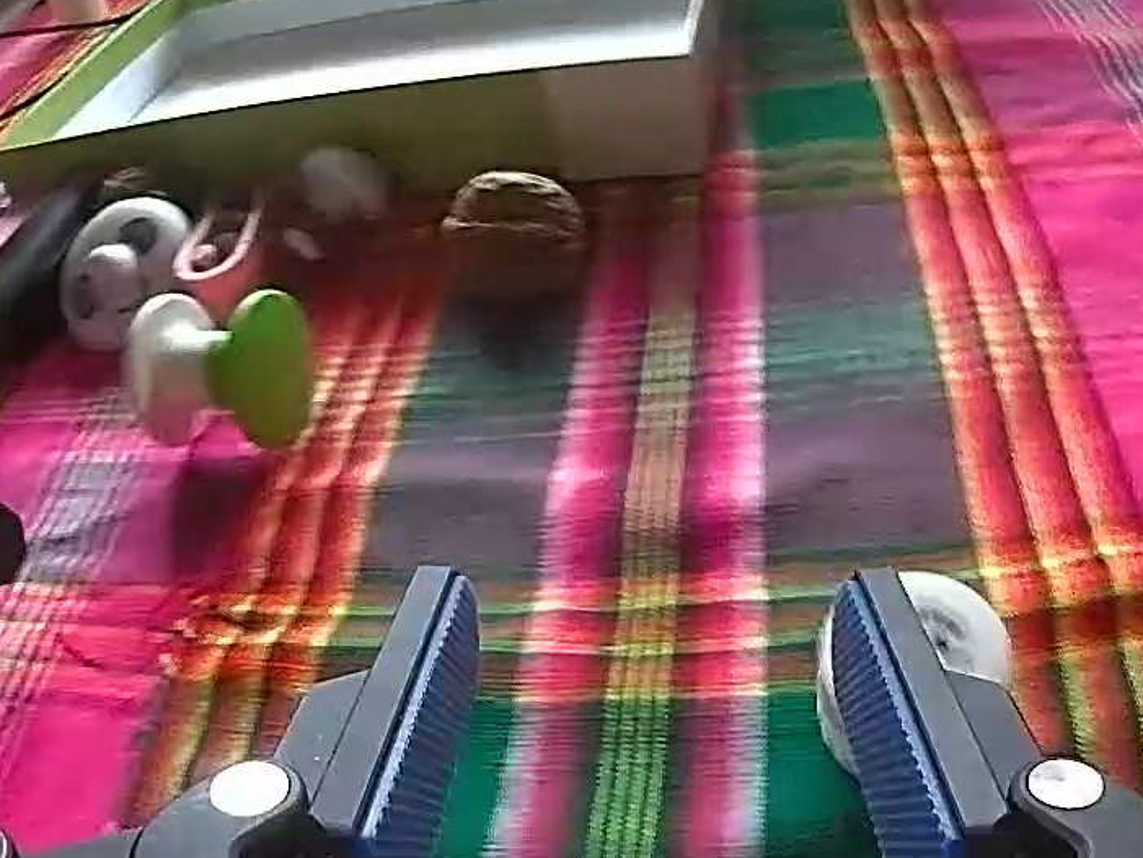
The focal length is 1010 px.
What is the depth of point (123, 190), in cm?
26.3
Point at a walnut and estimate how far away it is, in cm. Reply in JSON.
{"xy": [511, 230], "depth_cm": 21.8}
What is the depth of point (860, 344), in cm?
20.5
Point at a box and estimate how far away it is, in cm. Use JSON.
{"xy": [566, 98], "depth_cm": 25.0}
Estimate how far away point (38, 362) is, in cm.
25.2
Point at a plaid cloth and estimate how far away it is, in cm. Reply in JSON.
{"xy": [1091, 268], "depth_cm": 21.0}
